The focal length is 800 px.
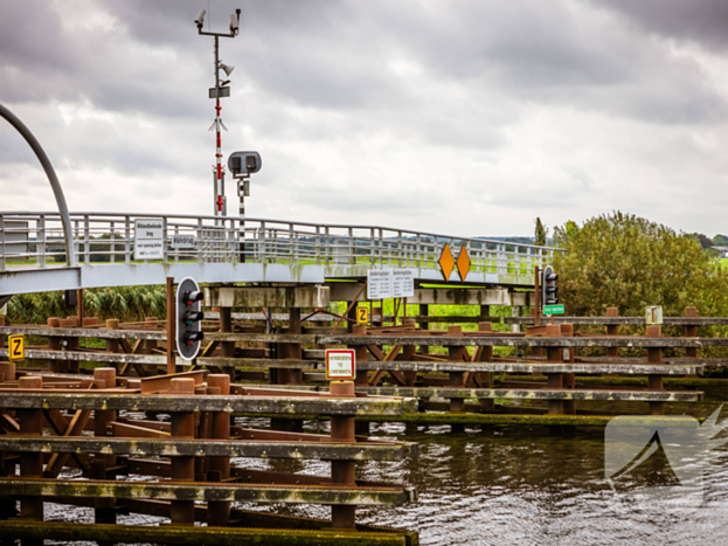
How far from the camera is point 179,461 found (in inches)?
399

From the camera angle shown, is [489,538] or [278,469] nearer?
[489,538]

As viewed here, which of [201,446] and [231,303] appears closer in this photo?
[201,446]

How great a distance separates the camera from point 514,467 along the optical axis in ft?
48.0

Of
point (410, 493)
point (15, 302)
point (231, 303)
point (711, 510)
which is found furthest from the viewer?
point (15, 302)

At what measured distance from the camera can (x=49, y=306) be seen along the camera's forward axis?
34.9 meters

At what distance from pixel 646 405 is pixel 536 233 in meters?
24.8

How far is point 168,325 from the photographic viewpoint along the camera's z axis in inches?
426

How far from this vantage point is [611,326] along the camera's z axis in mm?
22344

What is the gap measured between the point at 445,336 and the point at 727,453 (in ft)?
21.3

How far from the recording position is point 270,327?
2155cm

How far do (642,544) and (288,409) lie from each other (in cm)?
499

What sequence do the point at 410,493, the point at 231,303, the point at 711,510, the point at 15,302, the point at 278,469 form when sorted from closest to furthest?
the point at 410,493, the point at 711,510, the point at 278,469, the point at 231,303, the point at 15,302

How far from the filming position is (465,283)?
29763mm

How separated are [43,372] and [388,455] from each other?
1442 centimetres

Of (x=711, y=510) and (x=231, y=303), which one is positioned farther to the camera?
(x=231, y=303)

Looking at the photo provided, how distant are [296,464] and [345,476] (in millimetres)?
5375

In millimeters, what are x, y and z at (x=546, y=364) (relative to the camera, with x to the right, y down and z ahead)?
(4059, 2030, 17663)

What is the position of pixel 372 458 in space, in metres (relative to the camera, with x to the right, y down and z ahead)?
(0.10, 2.17, 9.28)

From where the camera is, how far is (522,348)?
28696 mm

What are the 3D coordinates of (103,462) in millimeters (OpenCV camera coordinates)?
(-3863, 2808, 11885)

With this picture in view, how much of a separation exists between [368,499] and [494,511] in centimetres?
328

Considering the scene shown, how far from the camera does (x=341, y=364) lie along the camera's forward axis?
33.2ft
